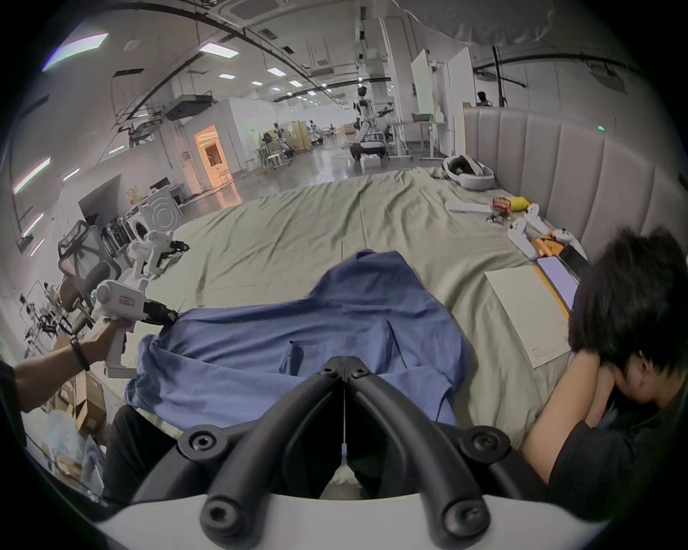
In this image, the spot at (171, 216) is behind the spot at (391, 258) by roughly 167.6 cm.
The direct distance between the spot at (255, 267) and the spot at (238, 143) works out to 742.7 cm.
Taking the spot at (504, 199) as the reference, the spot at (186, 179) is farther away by 480.3 cm.
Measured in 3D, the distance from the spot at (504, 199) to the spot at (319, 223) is 63.4 cm.
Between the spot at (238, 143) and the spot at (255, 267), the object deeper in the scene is the spot at (238, 143).
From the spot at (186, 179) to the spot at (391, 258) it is 826.1 cm.
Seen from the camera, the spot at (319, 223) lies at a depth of 62.2 cm.
